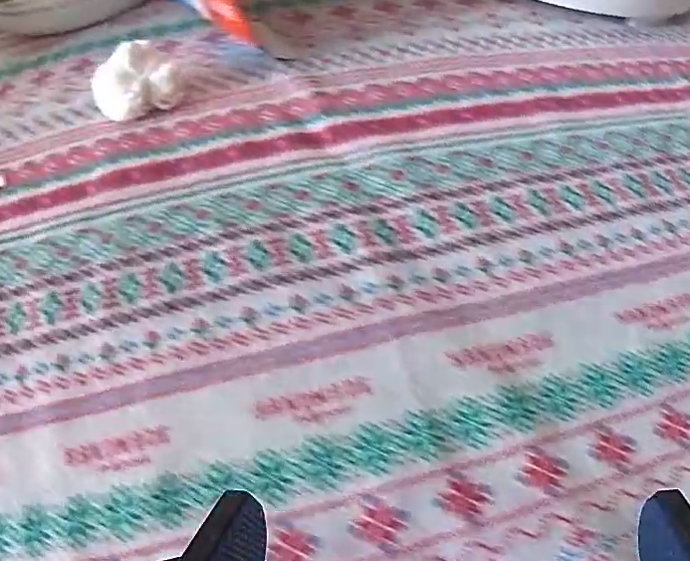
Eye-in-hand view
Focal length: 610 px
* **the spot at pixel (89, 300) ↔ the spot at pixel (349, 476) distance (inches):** 5.2
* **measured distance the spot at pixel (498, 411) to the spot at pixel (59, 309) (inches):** 7.2
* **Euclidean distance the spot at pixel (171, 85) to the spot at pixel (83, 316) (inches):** 5.5
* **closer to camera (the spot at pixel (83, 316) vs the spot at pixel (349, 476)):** spot at pixel (349, 476)
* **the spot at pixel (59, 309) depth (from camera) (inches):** 9.5
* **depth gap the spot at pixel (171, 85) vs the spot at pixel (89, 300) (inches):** 2.6
